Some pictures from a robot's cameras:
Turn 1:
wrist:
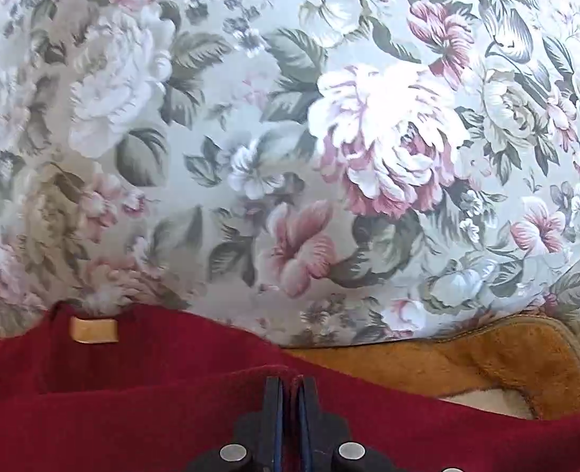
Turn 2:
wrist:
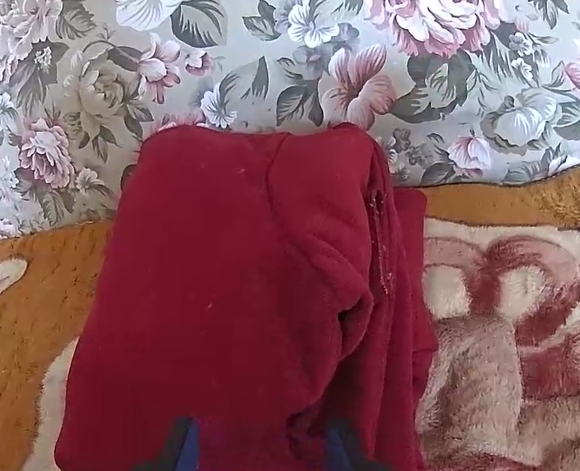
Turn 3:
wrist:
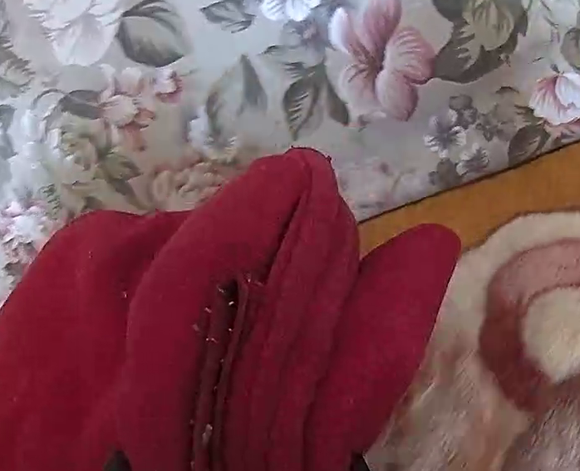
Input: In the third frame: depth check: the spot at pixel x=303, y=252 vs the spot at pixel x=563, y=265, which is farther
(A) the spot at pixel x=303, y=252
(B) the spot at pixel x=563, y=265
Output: (B)
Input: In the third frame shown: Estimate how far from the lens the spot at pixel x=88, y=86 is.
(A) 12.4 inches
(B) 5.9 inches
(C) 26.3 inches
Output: (A)
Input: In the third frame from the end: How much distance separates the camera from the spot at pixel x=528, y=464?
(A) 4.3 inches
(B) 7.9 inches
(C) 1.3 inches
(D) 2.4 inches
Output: (A)
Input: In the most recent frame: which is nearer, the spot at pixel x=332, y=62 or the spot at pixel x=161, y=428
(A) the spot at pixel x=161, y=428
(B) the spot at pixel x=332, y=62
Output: (A)
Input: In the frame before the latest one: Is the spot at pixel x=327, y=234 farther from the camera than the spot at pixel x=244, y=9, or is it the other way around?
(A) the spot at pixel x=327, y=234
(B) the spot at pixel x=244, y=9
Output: (B)
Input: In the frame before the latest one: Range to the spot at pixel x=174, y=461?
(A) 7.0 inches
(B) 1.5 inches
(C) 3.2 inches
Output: (C)
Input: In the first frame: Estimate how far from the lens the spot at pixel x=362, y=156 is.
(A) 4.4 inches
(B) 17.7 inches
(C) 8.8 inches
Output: (C)
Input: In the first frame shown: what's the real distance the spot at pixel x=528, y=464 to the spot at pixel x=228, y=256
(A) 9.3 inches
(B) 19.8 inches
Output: (A)
